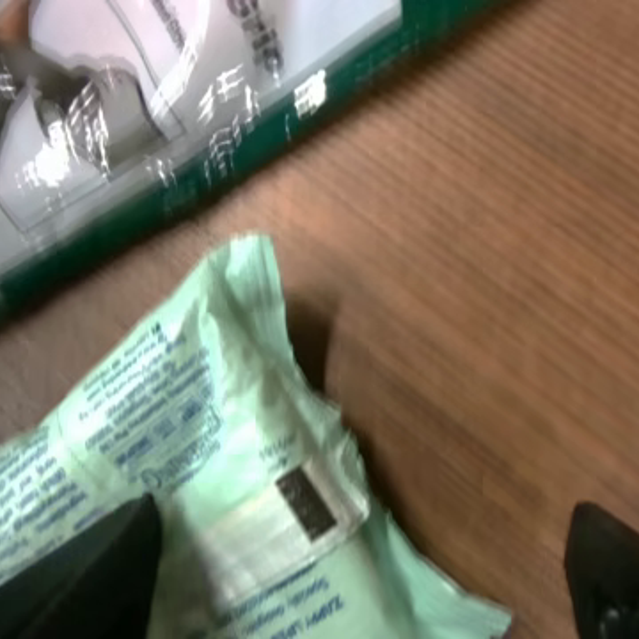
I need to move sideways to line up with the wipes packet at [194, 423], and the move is 2.7 cm to the left.
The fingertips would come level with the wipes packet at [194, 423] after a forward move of 0.5 cm.
